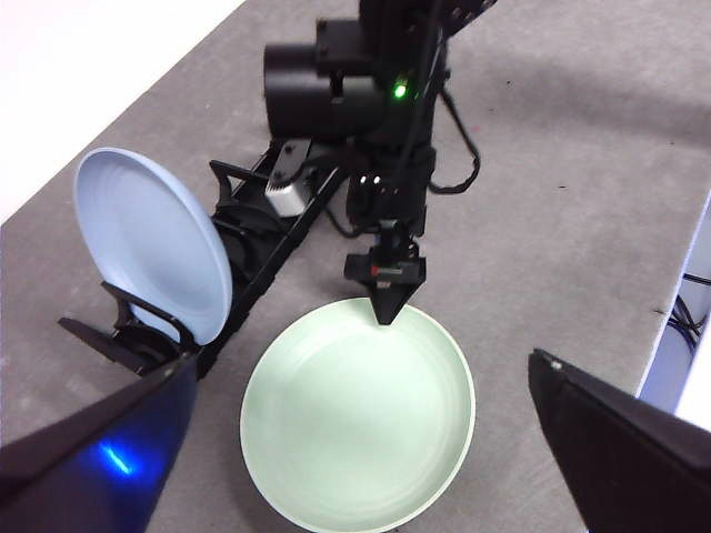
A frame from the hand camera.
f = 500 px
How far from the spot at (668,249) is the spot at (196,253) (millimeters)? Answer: 434
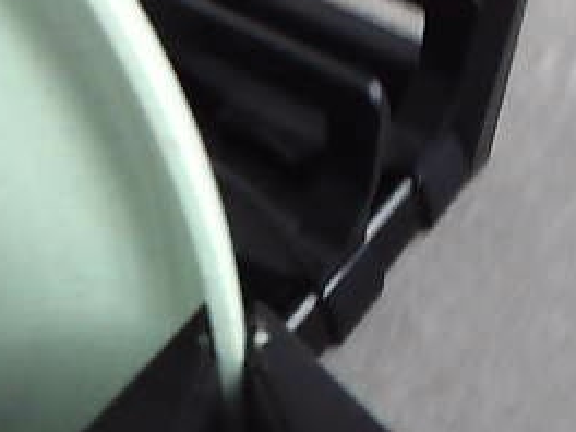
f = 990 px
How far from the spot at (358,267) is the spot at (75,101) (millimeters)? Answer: 160
